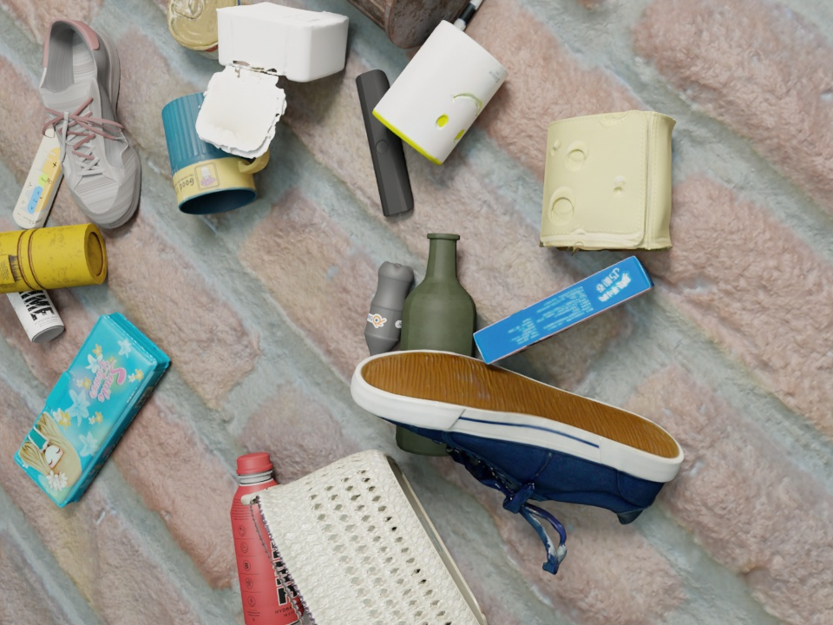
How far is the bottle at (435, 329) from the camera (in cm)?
75.8
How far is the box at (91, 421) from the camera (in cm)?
92.4
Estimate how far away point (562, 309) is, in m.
0.692
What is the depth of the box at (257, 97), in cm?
76.9
